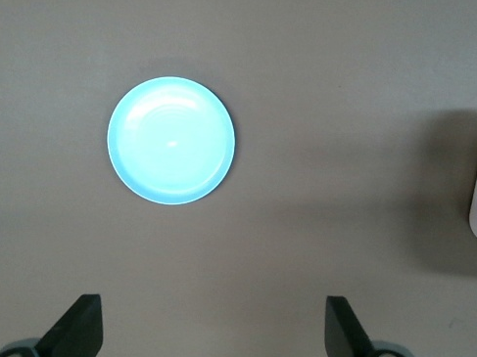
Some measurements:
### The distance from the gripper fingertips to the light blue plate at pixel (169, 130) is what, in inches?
16.9

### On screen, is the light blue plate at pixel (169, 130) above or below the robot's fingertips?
above

